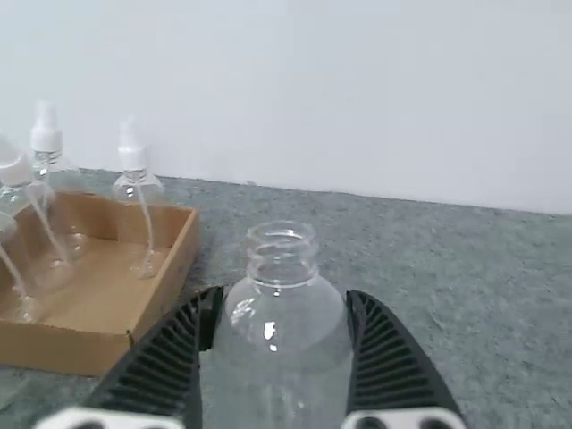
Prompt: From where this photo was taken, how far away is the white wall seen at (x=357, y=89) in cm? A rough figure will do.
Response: 46 centimetres.

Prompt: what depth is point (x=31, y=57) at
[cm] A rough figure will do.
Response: 44 centimetres.

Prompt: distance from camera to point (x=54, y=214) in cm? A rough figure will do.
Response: 36 centimetres.

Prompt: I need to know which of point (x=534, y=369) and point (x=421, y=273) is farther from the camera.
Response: Point (x=421, y=273).

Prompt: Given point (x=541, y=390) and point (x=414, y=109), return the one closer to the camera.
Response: Point (x=541, y=390).

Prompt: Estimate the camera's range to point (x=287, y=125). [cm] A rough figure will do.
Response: 49 centimetres.

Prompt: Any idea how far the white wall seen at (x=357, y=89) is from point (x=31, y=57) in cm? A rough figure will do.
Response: 36 centimetres.

